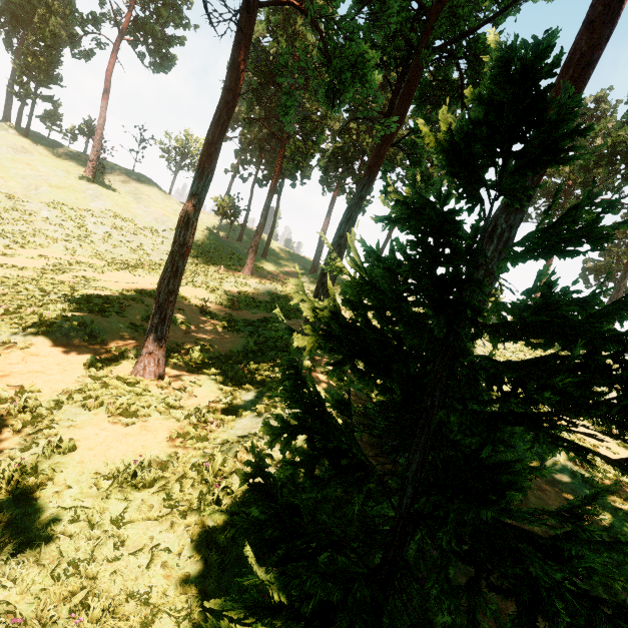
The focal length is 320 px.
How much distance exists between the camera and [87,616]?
384cm

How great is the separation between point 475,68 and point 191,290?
61.4 ft

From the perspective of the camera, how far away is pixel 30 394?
7.39 m

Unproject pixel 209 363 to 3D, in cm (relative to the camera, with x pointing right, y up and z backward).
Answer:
(-379, -179, -1169)

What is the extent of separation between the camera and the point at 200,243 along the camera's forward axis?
3567cm

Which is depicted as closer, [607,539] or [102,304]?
[607,539]

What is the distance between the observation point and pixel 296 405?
10.1 feet

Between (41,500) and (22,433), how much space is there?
194 centimetres

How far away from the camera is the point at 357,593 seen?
2.39 meters

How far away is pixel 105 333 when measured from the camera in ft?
37.5

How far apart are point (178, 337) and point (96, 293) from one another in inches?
185

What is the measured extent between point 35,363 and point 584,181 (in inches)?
1683

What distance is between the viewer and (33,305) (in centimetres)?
1228

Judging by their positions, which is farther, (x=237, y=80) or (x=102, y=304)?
(x=102, y=304)

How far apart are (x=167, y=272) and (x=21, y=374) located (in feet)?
14.2

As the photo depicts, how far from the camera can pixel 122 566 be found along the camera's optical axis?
14.4ft

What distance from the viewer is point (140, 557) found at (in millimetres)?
4488

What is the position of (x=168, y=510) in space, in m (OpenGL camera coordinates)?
(-2.36, -3.19, -5.23)

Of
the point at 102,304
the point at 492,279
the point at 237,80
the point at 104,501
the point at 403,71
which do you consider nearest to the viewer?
the point at 104,501

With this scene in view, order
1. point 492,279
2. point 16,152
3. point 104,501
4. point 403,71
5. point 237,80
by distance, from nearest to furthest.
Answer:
point 104,501
point 492,279
point 237,80
point 403,71
point 16,152

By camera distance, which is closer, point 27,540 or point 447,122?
point 447,122

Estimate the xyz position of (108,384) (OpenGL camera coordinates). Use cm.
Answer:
(-546, -186, -853)

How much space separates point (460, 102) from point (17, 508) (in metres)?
19.9
